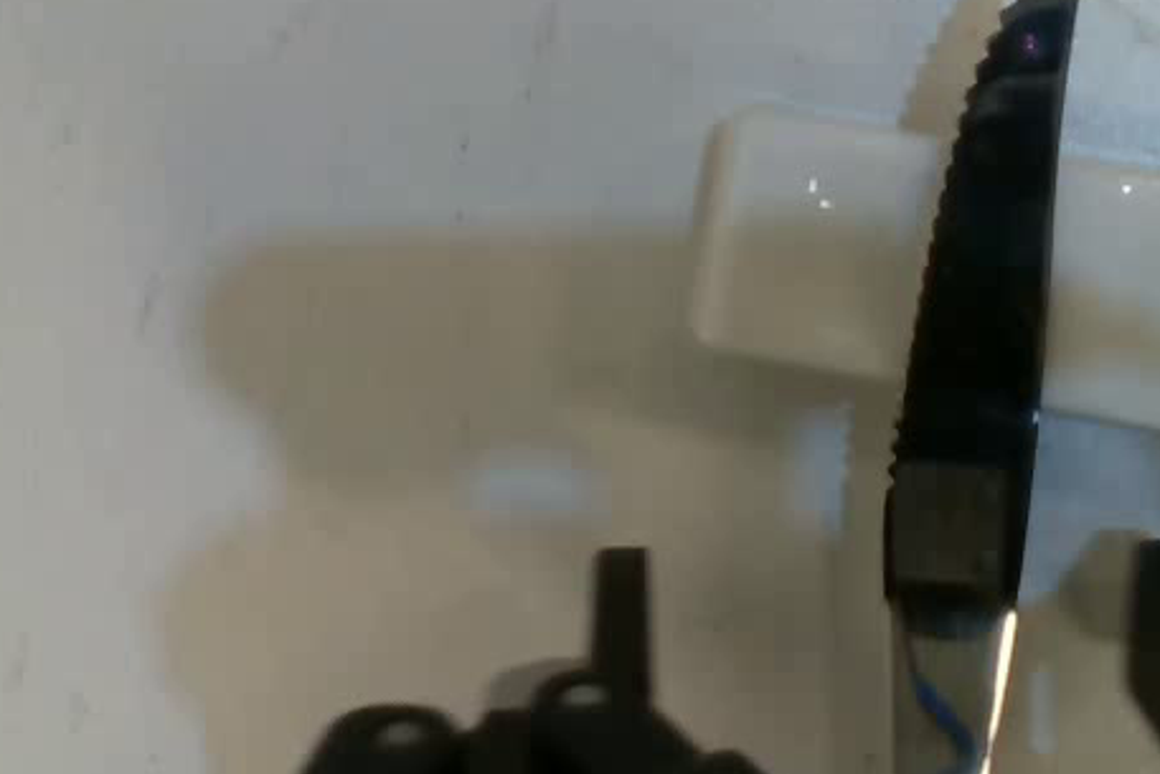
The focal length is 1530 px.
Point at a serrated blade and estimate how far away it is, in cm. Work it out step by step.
Location: (970, 409)
Edge pixels: (907, 369), (1039, 384)
Span in pixels = sqrt((1039 - 907)**2 + (384 - 369)**2) = 133 px
Actual span ~ 1.6 cm
Distance from the camera = focal length * actual span / span in pixels = 1530 * 1.6 / 133 = 18.4 cm
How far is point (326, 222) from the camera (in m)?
0.220
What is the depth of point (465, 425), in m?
0.221
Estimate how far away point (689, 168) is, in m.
0.213
